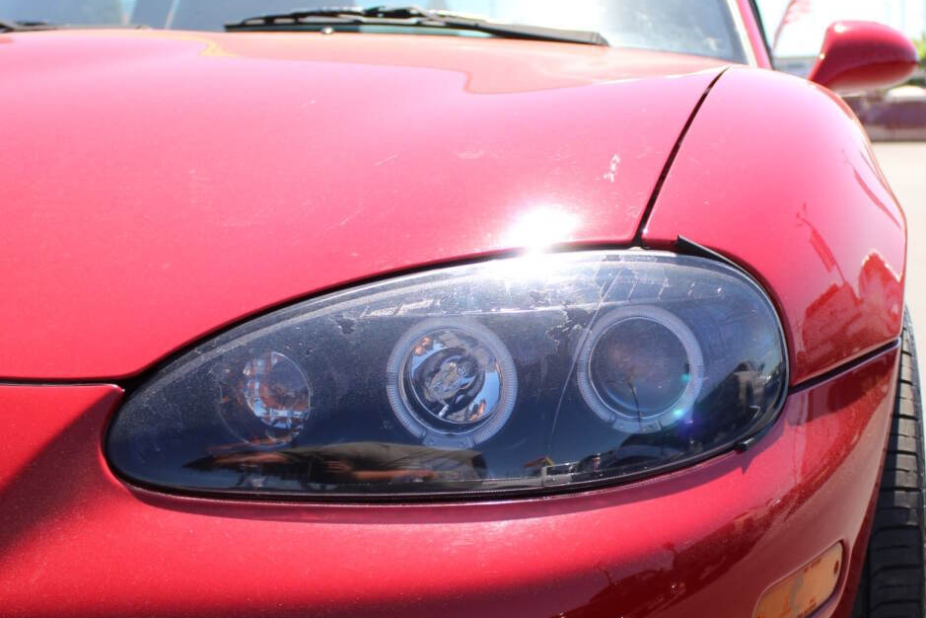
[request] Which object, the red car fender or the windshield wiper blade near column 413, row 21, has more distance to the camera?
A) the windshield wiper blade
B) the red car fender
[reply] A
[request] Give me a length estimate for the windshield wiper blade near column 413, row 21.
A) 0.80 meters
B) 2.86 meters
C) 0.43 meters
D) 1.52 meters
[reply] C
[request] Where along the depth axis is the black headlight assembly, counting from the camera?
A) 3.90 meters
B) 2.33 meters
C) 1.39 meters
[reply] C
